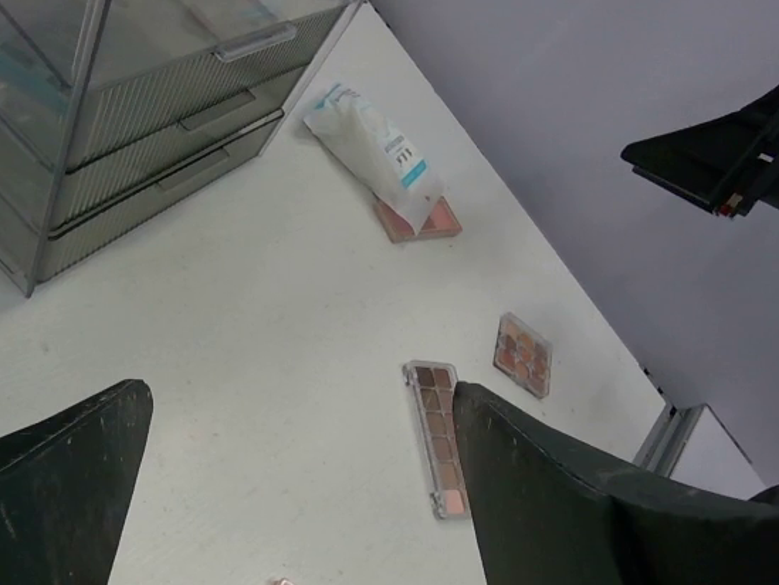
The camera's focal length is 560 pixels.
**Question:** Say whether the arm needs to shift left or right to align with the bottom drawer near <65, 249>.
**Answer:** The bottom drawer near <65, 249>? left.

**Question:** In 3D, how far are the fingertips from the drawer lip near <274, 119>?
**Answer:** I'd put it at 35.8 cm.

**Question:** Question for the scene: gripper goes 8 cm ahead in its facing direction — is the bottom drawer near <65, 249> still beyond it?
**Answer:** yes

